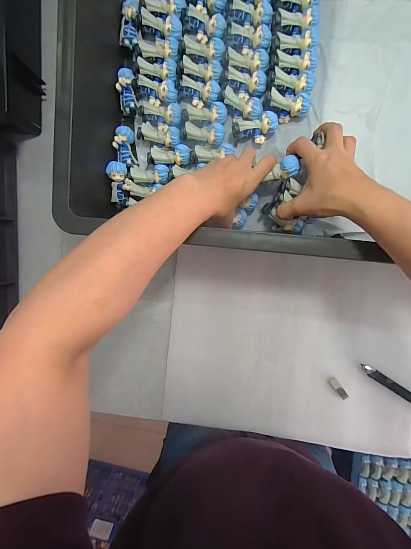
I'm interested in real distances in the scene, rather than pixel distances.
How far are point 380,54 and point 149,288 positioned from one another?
46.8cm

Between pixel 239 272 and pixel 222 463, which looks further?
pixel 239 272

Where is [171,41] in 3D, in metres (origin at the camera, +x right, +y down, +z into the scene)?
(-0.047, -0.326, 0.357)

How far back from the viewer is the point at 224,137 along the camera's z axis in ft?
1.238

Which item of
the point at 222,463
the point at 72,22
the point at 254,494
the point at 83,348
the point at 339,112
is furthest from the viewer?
the point at 339,112

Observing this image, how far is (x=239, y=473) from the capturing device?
0.766 feet

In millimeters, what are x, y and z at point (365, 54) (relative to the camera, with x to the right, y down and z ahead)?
(218, -301, 348)

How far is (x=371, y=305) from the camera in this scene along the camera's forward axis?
0.395 meters

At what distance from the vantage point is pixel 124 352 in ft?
1.452

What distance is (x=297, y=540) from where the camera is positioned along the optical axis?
18.0 centimetres

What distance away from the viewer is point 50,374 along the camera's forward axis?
0.506 feet

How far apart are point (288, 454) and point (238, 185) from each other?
0.293 m

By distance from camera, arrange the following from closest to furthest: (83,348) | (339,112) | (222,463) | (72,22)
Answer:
1. (83,348)
2. (222,463)
3. (72,22)
4. (339,112)

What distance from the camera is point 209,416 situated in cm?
43.6

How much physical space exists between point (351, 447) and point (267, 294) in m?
0.287

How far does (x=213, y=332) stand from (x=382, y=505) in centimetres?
71.8

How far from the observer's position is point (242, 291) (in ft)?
1.331

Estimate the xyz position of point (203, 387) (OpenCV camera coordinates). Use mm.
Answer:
(-3, 192, 433)

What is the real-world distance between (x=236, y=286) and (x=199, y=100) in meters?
0.277

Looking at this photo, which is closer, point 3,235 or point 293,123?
point 293,123

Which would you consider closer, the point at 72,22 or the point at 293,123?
the point at 72,22

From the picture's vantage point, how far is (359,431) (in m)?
0.416

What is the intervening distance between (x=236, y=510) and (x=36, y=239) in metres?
0.483
